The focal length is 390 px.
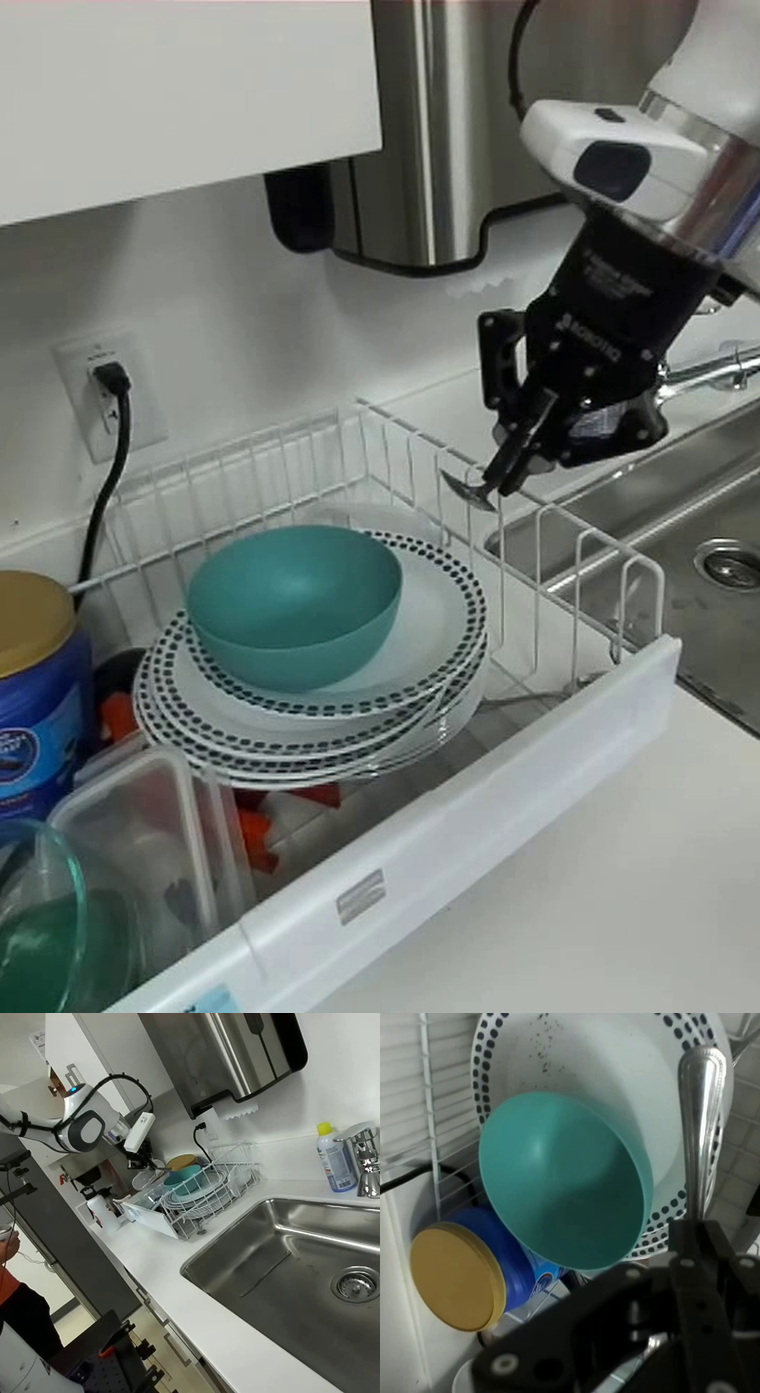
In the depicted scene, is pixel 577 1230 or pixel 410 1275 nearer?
pixel 577 1230

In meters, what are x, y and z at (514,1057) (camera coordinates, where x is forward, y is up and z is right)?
(0.386, 0.141, -0.053)

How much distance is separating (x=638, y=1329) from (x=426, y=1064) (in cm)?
42.3

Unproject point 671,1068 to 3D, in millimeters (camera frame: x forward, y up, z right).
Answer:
(306, 109, 82)

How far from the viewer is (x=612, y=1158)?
0.376 meters

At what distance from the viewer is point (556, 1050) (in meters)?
0.359

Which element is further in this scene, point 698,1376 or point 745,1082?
point 745,1082

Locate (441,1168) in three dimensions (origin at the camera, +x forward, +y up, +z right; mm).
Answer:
(552, 46, -170)

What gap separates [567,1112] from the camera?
0.381m

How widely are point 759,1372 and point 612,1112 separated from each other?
0.968 feet

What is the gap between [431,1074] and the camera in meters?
0.464

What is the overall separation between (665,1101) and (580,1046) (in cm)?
9.0

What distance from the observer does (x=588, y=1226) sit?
0.408 metres

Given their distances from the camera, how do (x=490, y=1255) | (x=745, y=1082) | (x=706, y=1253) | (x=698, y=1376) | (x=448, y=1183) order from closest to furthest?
1. (x=698, y=1376)
2. (x=706, y=1253)
3. (x=745, y=1082)
4. (x=490, y=1255)
5. (x=448, y=1183)

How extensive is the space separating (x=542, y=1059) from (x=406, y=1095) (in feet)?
0.580

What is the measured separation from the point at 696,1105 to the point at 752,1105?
269 mm

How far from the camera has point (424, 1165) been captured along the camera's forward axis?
0.525 m

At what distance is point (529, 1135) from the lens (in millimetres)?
400

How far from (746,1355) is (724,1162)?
14.74 inches

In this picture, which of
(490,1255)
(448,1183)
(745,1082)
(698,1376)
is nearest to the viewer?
(698,1376)

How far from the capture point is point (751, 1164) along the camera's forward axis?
405 millimetres

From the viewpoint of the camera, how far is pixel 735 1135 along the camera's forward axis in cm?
40.1
